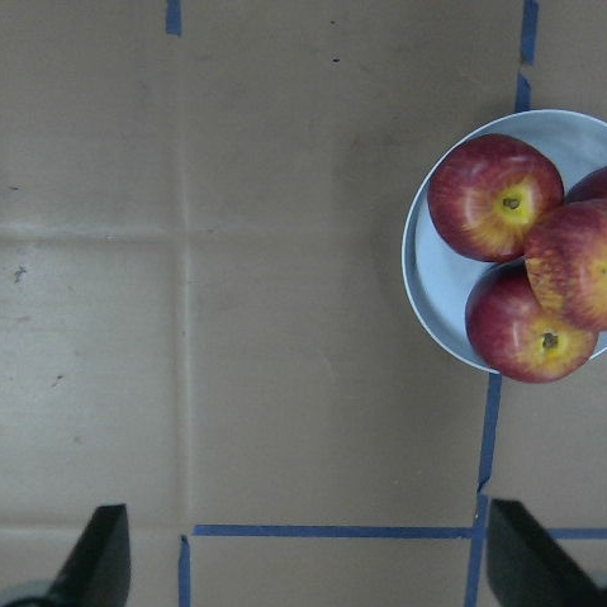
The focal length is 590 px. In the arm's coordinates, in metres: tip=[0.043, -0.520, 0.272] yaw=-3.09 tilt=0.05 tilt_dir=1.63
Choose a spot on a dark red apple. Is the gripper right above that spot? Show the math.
Dark red apple: at (493, 184)
Going straight down, the gripper lands at: (280, 325)
Error right in the picture: about 0.123 m
Error up in the picture: about 0.095 m
Picture right, in the arm's axes = (cos(yaw), sin(yaw)) = (cos(-3.09), sin(-3.09)) = (-0.999, -0.052)
Picture up, in the arm's axes = (-sin(yaw), cos(yaw)) = (0.052, -0.999)
Move = error right * picture right + error up * picture up = 0.123 * (-0.999, -0.052) + 0.095 * (0.052, -0.999) = (-0.118, -0.101) m
New position = tip + move = (0.043, -0.520) + (-0.118, -0.101) = (-0.075, -0.621) m
Distance to move = sqrt((-0.118)^2 + (-0.101)^2) = 0.155 m
Lined up (within 0.02 m)? 0.155 >= 0.02, so no
